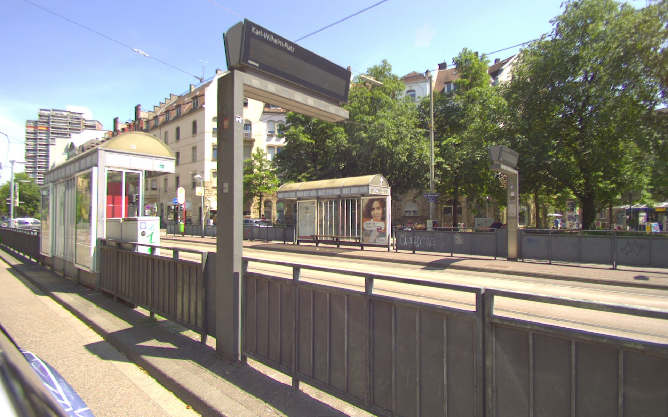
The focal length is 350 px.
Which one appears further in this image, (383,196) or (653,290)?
(383,196)

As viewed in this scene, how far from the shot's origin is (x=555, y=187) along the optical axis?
67.8ft

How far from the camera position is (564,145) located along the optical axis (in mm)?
17684

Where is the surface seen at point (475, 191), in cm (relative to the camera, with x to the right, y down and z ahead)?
(1121, -114, 2662)

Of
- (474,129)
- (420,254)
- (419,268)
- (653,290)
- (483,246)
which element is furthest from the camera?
(474,129)

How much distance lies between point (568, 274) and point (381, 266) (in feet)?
15.5

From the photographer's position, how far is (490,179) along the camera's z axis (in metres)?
25.6

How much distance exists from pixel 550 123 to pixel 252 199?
31.1 m

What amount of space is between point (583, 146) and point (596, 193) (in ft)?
9.15

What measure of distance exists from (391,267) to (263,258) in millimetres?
5008

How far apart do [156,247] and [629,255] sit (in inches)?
422

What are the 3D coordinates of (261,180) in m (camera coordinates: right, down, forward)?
(-8.10, -3.12, 41.67)

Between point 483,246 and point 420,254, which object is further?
point 420,254

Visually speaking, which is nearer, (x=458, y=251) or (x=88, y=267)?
(x=88, y=267)

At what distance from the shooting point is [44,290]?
6663 mm

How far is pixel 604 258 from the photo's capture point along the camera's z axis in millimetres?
9023

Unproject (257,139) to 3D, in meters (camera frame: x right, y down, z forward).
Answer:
(-9.39, -8.72, 45.66)

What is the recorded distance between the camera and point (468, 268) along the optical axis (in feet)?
31.0

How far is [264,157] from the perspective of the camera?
45.7m

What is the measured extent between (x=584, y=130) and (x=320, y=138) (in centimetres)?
1822

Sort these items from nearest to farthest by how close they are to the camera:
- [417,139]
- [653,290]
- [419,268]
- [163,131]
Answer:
[653,290] → [419,268] → [417,139] → [163,131]

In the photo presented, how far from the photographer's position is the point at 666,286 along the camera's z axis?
6865 mm

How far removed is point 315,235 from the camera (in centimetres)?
1585
